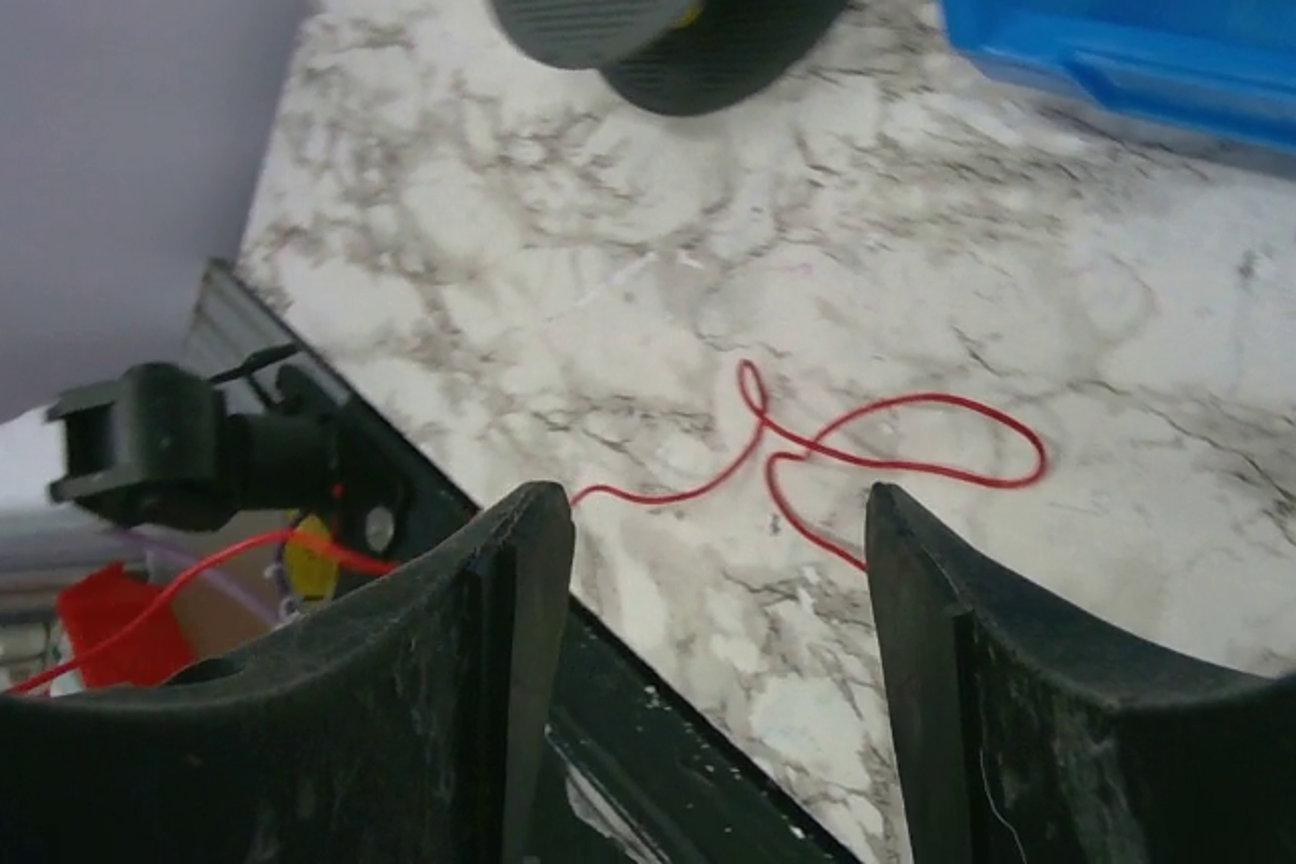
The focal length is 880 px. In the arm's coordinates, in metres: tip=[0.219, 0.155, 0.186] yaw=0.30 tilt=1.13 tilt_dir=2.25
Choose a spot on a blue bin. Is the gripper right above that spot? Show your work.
Blue bin: pixel (1182, 65)
Spot straight below the gripper: (1065, 493)
Error right in the image ≈ 0.055 m
Error up in the image ≈ 0.111 m
Image right, in the arm's axes = (cos(yaw), sin(yaw)) = (cos(0.30), sin(0.30)) = (0.955, 0.296)
Image up, in the arm's axes = (-sin(yaw), cos(yaw)) = (-0.296, 0.955)
Move = error right × image right + error up × image up = 0.055 × (0.955, 0.296) + 0.111 × (-0.296, 0.955) = (0.020, 0.122) m
New position = tip + move = (0.219, 0.155) + (0.020, 0.122) = (0.239, 0.277) m
Length of the move = √(0.020² + 0.122²) = 0.124 m
Lined up (within 0.02 m)? 0.124 ≥ 0.02, so no
